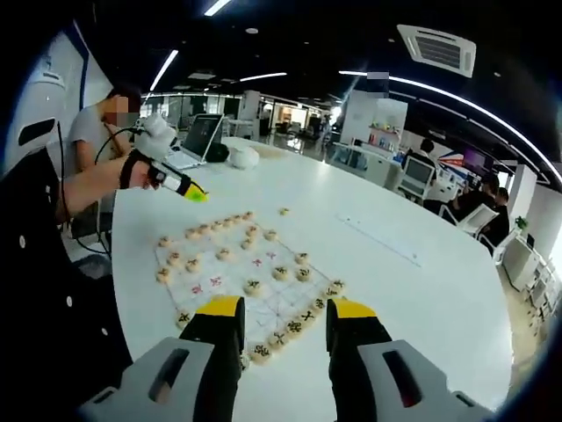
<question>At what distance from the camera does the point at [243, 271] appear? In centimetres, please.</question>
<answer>31 centimeters.</answer>
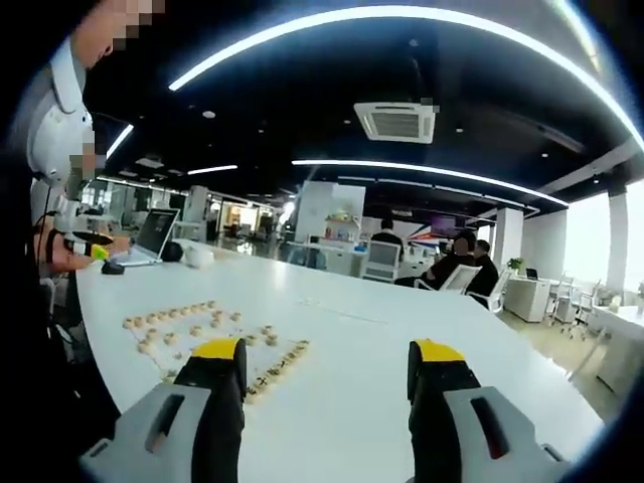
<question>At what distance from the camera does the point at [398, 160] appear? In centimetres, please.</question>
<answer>364 centimeters.</answer>
